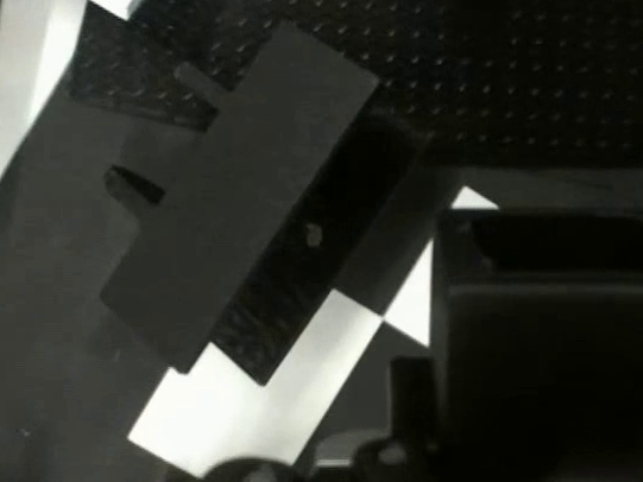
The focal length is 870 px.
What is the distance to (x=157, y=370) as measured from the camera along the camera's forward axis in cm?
23.5

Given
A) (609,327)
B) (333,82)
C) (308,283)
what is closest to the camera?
(609,327)

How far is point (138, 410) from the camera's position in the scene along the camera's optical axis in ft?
0.774

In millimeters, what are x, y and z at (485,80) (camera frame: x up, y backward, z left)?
(42, -229, -43)

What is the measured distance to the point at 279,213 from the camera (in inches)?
7.43

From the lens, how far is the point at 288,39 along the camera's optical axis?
195mm

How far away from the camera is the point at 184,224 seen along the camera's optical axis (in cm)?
19.8

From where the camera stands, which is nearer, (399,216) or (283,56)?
(283,56)

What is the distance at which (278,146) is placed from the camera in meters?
0.192

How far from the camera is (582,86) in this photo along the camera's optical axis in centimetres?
22.8

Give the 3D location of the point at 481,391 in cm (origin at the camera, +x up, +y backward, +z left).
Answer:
(-2.1, -12.0, -2.3)

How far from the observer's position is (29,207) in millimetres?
234

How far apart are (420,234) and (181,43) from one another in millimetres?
79

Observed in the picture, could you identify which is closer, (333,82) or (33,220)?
(333,82)

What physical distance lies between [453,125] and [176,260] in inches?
3.26

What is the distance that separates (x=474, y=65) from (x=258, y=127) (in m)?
0.068

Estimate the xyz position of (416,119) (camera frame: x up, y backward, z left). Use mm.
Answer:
(32, -230, -25)

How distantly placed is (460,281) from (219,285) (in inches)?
3.29

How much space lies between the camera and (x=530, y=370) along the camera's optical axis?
0.118 m

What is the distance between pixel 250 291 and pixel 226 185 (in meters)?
0.034

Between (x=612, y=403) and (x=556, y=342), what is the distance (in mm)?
12

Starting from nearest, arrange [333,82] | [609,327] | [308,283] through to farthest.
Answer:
[609,327]
[333,82]
[308,283]
